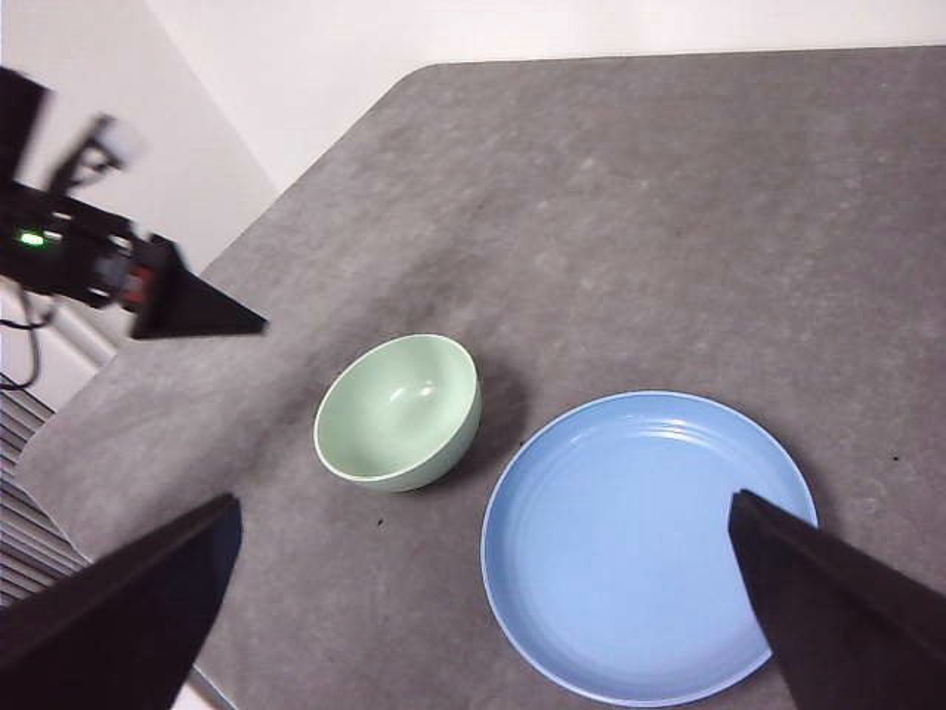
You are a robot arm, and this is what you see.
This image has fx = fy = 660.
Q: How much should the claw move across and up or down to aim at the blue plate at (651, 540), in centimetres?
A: The in-plane displacement between the gripper axis and the blue plate at (651, 540) amounts to 10.3 cm right and 18.7 cm down.
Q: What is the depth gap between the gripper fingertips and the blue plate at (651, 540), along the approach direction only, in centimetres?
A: Moving straight along its axis, the tool tip reaches the level of the blue plate at (651, 540) after 24.0 cm.
